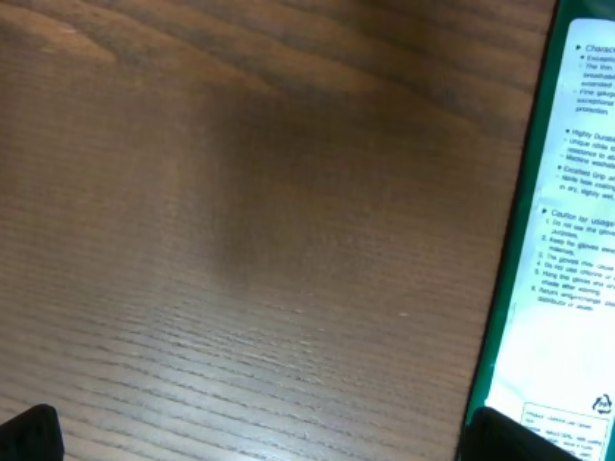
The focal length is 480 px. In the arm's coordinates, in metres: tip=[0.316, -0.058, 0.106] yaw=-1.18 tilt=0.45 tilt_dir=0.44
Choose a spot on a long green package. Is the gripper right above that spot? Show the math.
Long green package: at (601, 369)
Going straight down, the gripper lands at: (261, 340)
Offset right in the image ≈ 0.138 m
Offset up in the image ≈ -0.007 m
Image right, in the arm's axes = (cos(yaw), sin(yaw)) = (cos(-1.18), sin(-1.18)) = (0.381, -0.925)
Image up, in the arm's axes = (-sin(yaw), cos(yaw)) = (0.925, 0.381)
Move = offset right × image right + offset up × image up = 0.138 × (0.381, -0.925) + (-0.007) × (0.925, 0.381) = (0.046, -0.130) m
Goal = tip + move = (0.316, -0.058) + (0.046, -0.130) = (0.362, -0.188) m
Length of the move = √(0.046² + (-0.130)²) = 0.138 m
Lined up (within 0.02 m)? 0.138 ≥ 0.02, so no
